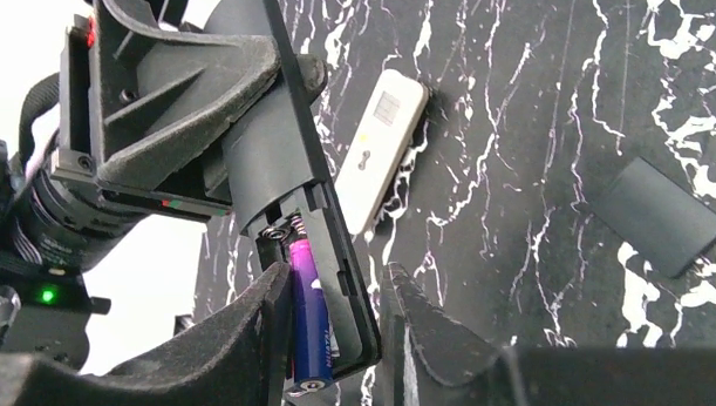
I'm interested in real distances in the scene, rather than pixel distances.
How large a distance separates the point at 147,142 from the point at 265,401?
0.373 ft

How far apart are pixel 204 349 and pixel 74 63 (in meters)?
0.19

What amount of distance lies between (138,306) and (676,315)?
64.8 cm

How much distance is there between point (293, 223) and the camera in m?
0.15

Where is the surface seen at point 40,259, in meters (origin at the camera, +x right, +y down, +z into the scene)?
(-0.167, 0.030, 0.265)

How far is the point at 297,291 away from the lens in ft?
0.45

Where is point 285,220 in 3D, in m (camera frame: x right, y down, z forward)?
(-0.022, 0.005, 0.156)

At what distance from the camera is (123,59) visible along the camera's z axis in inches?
8.50

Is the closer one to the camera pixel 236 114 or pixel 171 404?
pixel 171 404

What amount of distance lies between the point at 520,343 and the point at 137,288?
1.807ft

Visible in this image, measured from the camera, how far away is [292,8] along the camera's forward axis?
575 millimetres

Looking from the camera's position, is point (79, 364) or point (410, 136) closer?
point (79, 364)

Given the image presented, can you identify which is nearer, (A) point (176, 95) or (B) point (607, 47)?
(A) point (176, 95)

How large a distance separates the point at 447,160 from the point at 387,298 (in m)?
0.27

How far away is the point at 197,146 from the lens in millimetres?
185

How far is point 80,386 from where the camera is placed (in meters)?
0.04

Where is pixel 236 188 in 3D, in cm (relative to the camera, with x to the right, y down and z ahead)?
(-4.1, -0.5, 17.3)

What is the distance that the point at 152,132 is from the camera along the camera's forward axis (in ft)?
0.65

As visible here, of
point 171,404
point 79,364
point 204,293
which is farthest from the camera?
point 204,293

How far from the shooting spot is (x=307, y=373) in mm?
124

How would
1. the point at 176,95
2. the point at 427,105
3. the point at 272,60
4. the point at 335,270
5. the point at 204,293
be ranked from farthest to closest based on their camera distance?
the point at 204,293 > the point at 427,105 > the point at 176,95 > the point at 272,60 > the point at 335,270

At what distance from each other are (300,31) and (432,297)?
0.34 m

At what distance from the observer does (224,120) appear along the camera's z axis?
178 millimetres
